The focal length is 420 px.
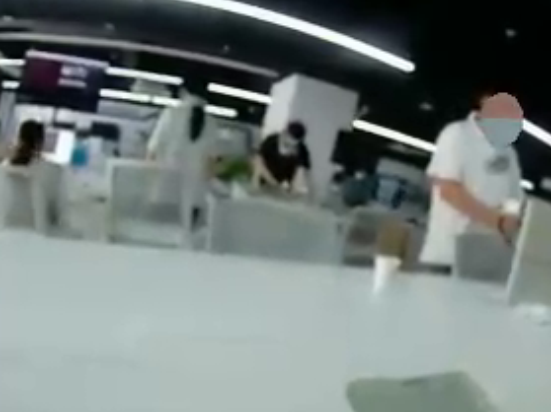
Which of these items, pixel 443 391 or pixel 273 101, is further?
pixel 273 101

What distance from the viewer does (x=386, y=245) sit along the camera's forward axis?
3.444 meters

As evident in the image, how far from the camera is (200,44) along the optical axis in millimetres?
5299

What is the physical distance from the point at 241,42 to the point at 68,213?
12.416ft

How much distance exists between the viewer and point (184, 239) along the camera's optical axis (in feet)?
6.738

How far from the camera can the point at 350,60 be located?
16.726 ft

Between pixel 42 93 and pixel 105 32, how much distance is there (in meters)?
2.893

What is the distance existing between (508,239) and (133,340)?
1550 mm

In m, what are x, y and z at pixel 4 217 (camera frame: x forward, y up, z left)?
(1.746, 0.012, 1.322)

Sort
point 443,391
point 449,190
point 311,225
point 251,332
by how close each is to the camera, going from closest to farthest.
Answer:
point 443,391, point 251,332, point 311,225, point 449,190

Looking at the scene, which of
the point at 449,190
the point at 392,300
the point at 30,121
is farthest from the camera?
the point at 30,121

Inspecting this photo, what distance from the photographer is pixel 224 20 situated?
15.230 ft

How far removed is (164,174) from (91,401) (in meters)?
1.706

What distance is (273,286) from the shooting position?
38.38 inches

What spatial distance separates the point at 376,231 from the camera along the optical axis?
334.9 centimetres

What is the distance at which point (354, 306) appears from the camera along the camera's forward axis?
914mm

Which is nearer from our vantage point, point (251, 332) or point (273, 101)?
point (251, 332)

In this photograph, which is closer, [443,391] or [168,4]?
[443,391]

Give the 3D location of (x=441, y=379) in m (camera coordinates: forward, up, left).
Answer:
(0.401, -0.185, -0.178)

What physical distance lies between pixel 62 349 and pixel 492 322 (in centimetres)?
98.0

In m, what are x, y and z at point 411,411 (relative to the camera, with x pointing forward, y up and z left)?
(0.350, -0.193, -0.128)

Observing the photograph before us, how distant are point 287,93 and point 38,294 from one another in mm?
5817

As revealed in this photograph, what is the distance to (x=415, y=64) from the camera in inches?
165.30
